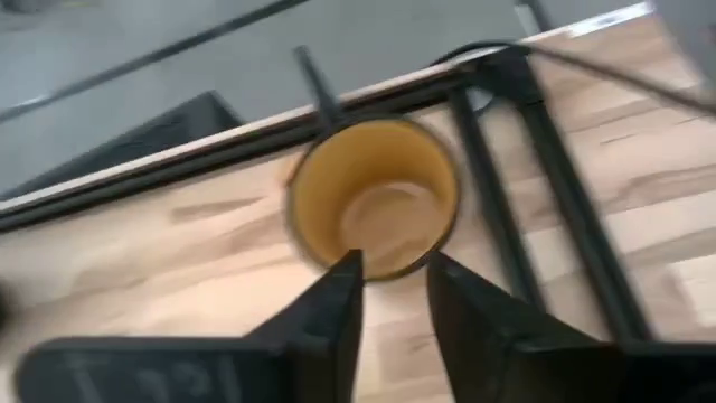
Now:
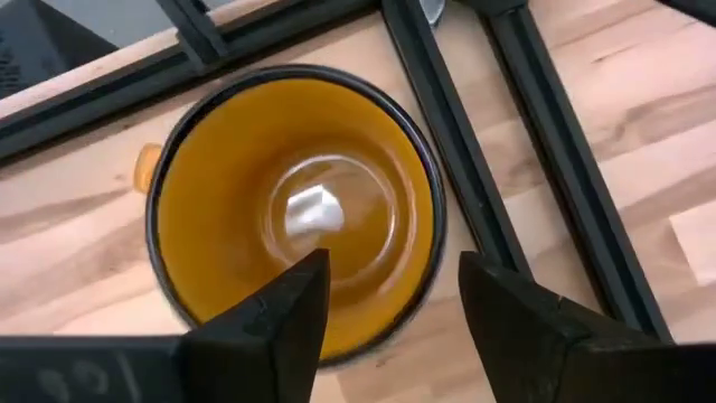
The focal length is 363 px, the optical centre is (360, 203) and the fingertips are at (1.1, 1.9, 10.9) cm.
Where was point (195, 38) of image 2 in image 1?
[325, 108]
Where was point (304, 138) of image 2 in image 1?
[382, 170]
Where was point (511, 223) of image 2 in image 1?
[532, 251]
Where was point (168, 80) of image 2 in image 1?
[302, 132]
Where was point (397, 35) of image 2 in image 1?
[455, 115]
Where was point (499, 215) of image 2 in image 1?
[521, 239]
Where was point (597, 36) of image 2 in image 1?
[605, 126]
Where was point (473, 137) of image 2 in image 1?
[505, 182]
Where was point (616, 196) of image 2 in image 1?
[623, 241]
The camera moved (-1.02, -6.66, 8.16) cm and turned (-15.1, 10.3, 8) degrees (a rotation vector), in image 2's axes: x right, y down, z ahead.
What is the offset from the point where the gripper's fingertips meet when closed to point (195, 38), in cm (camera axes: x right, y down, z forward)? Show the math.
In image 1: (325, 108)
Lens distortion: small
Without the rotation = (325, 108) rotated by (15.1, -10.3, -8) degrees = (226, 1)
Disparity in y = 1 - 38 = -37 px
Pixels from centre = 1 - 203 = -202 px
Depth = (focal length * move down - pixels from centre * move ahead) / disparity = (363 * (-6.66) - (-202) * 8.16) / (-37) = (-2417.58 - (-1648.32)) / (-37) = -769.26 / (-37) = 20.8 cm
Right of the camera: about -9.6 cm
Down from the camera: about -9.5 cm
Offset = (right, down, depth) - fingertips = (-9.6, -9.5, 20.8) - (1.1, 1.9, 10.9) = (-10.7, -11.4, 9.9) cm
Between the fingers? no
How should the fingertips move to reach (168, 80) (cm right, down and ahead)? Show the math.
In image 1: (302, 132)
Lens distortion: small
Without the rotation = (302, 132) rotated by (15.1, -10.3, -8) degrees = (205, 33)
Disparity in y = 33 - 80 = -47 px
Pixels from centre = 33 - 203 = -170 px
Depth = (focal length * move down - pixels from centre * move ahead) / disparity = (363 * (-6.66) - (-170) * 8.16) / (-47) = (-2417.58 - (-1387.2)) / (-47) = -1030.38 / (-47) = 21.9 cm
Right of the camera = (x - centre x) * depth / focal length = (168 - 360) * 21.9 / 363 = -11.6 cm
Down from the camera = (y - centre y) * depth / focal length = (80 - 203) * 21.9 / 363 = -7.4 cm
Offset = (right, down, depth) - fingertips = (-11.6, -7.4, 21.9) - (1.1, 1.9, 10.9) = (-12.7, -9.3, 11.0) cm
Between the fingers? no
